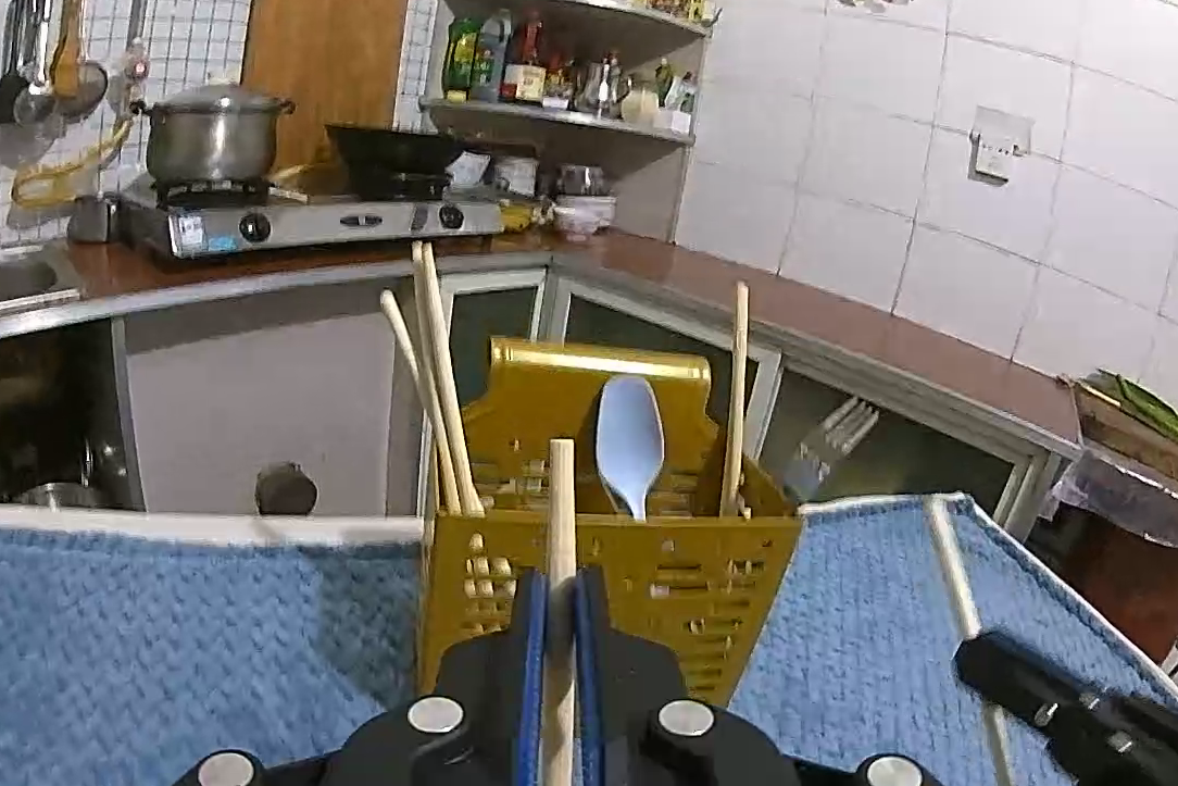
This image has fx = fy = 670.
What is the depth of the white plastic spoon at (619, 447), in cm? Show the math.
True span ≈ 3.4 cm
Edge pixels: (593, 447), (664, 447)
Span in the image = 664 − 593 = 71 px
Depth = focal length × true span / span in the image = 670 × 3.4 / 71 = 32.1 cm
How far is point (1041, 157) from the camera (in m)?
1.168
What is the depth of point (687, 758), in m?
0.073
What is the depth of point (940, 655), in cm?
38.5
